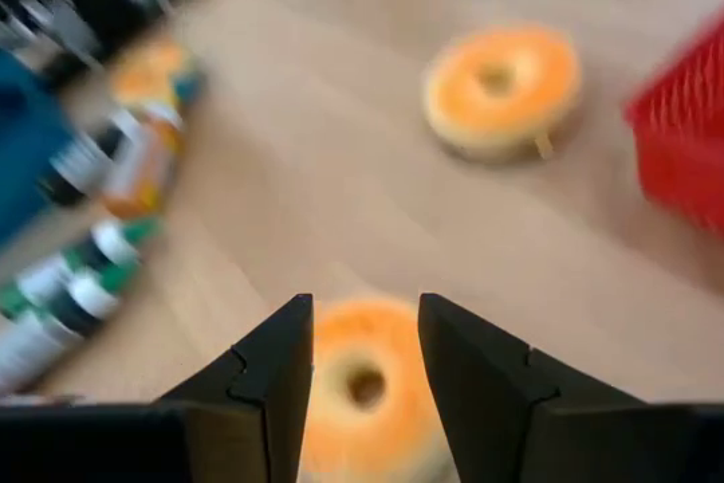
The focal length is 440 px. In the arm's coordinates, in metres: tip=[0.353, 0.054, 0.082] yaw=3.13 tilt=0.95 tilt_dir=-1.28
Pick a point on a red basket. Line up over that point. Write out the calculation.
Red basket: pixel (695, 116)
Where the gripper would land: (444, 388)
Error right in the picture ≈ 0.120 m
Error up in the picture ≈ 0.095 m
Picture right, in the arm's axes = (cos(yaw), sin(yaw)) = (cos(3.13), sin(3.13)) = (-1.000, 0.012)
Picture up, in the arm's axes = (-sin(yaw), cos(yaw)) = (-0.012, -1.000)
Move = error right * picture right + error up * picture up = 0.120 * (-1.000, 0.012) + 0.095 * (-0.012, -1.000) = (-0.121, -0.094) m
Target = tip + move = (0.353, 0.054) + (-0.121, -0.094) = (0.232, -0.040) m
Length of the move = sqrt((-0.121)^2 + (-0.094)^2) = 0.153 m
Lined up before moving (within 0.02 m)? 0.153 >= 0.02, so no
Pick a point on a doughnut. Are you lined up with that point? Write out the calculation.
Doughnut: pixel (503, 79)
Where the gripper would land: (444, 388)
Error right in the picture ≈ 0.055 m
Error up in the picture ≈ 0.154 m
Picture right, in the arm's axes = (cos(yaw), sin(yaw)) = (cos(3.13), sin(3.13)) = (-1.000, 0.012)
Picture up, in the arm's axes = (-sin(yaw), cos(yaw)) = (-0.012, -1.000)
Move = error right * picture right + error up * picture up = 0.055 * (-1.000, 0.012) + 0.154 * (-0.012, -1.000) = (-0.057, -0.153) m
Target = tip + move = (0.353, 0.054) + (-0.057, -0.153) = (0.296, -0.099) m
Length of the move = sqrt((-0.057)^2 + (-0.153)^2) = 0.163 m
Lined up (within 0.02 m)? 0.163 >= 0.02, so no
